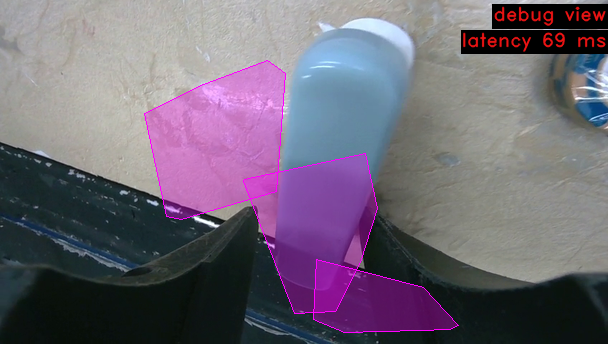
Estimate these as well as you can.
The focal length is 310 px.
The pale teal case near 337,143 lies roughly 78 millimetres from the fingertips.
